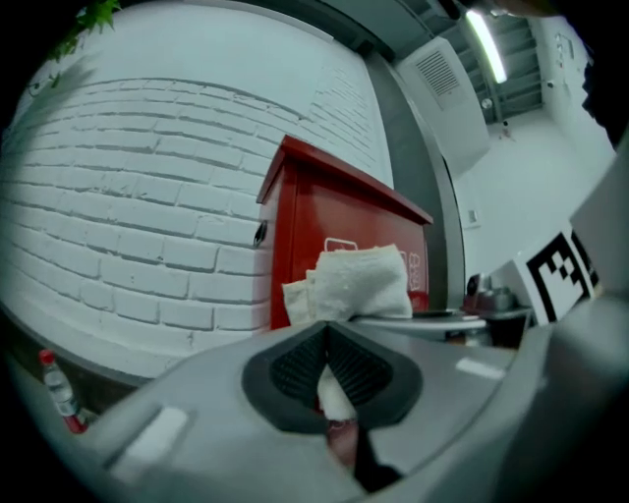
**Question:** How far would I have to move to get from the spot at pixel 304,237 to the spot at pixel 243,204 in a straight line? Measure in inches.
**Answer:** 10.4

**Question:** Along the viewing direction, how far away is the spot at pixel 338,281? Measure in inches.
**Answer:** 4.4

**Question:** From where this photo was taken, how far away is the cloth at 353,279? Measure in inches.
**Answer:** 4.3

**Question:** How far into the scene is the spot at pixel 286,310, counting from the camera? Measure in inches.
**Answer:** 4.8

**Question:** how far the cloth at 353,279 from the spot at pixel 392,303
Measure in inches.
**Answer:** 1.5

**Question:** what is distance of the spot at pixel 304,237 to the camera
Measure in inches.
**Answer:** 5.5

